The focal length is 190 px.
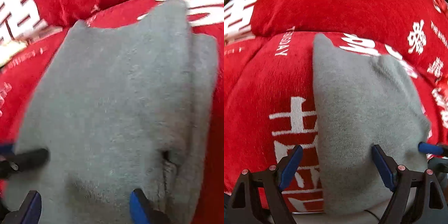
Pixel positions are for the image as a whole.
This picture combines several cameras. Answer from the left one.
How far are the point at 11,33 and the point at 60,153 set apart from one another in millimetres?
728

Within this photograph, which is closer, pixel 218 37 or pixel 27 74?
pixel 218 37

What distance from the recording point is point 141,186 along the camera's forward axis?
11.6 cm

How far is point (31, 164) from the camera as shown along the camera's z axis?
0.554ft

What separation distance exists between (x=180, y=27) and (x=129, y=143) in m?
0.119

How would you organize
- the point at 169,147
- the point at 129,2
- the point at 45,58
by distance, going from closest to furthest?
the point at 169,147, the point at 129,2, the point at 45,58

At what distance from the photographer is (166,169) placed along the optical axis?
0.114 metres

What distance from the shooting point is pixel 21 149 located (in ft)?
0.668

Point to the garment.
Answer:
[114, 108]

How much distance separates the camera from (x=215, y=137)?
0.141 meters

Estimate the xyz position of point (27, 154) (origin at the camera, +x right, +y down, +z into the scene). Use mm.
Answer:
(-82, 40, 172)

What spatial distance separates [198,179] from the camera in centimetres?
11.2

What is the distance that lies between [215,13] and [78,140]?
259 mm

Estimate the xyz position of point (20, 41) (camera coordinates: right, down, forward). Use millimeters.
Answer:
(-363, -308, 697)

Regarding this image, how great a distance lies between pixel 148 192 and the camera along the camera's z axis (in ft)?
0.369

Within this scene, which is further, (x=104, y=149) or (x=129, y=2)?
(x=129, y=2)

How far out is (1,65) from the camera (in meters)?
0.725

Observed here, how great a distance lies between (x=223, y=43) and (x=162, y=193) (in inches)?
7.23
